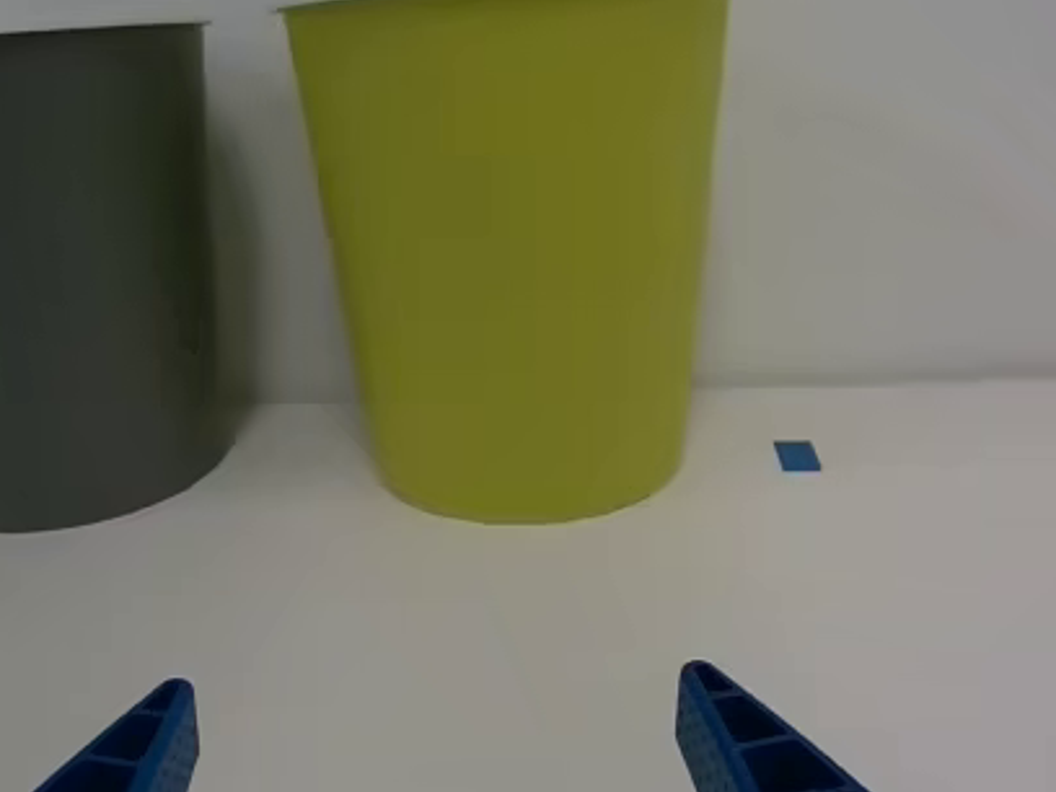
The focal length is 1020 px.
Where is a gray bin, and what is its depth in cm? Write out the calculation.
Pixel: (34, 275)
Edge pixels: (5, 34), (38, 530)
Size in pixels = √((38 - 5)² + (530 - 34)²) = 497 px
Real size ≈ 23.0 cm
Distance = focal length · real size / size in pixels = 1020 · 23.0 / 497 = 47.2 cm
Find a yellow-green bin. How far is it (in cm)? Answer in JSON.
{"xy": [518, 229], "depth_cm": 41.3}
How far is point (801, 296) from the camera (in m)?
0.60
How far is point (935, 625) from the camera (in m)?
0.37
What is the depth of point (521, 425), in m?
0.45
